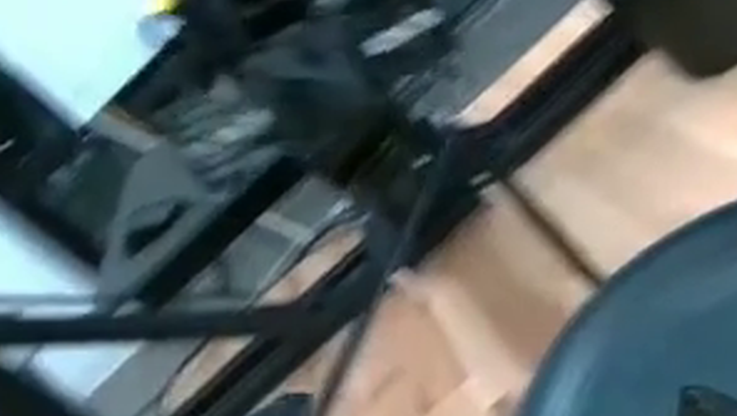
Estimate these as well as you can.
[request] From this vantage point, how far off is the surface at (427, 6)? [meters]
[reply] I'd estimate 0.520 meters.
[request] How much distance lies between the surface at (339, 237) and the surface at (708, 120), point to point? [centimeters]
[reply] It's about 40.3 centimeters.
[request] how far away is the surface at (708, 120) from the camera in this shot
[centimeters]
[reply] I'd say 55.5 centimeters.
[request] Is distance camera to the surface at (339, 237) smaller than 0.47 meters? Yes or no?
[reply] no
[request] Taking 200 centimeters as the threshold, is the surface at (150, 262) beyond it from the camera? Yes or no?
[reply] no
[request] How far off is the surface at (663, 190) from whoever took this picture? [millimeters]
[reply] Depth: 536 millimeters.
